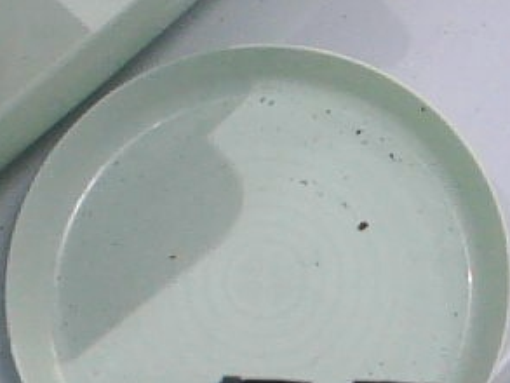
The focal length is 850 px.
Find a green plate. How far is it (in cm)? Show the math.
Pixel: (260, 211)
Edge pixels: (8, 303), (496, 204)
Size in the image = √((496 − 8)² + (303 − 204)²) = 498 px
True size ≈ 18.4 cm
Distance from the camera = focal length × true size / size in the image = 850 × 18.4 / 498 = 31.4 cm
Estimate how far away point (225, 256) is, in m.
0.330
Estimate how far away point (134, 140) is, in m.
0.341
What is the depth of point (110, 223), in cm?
33.2
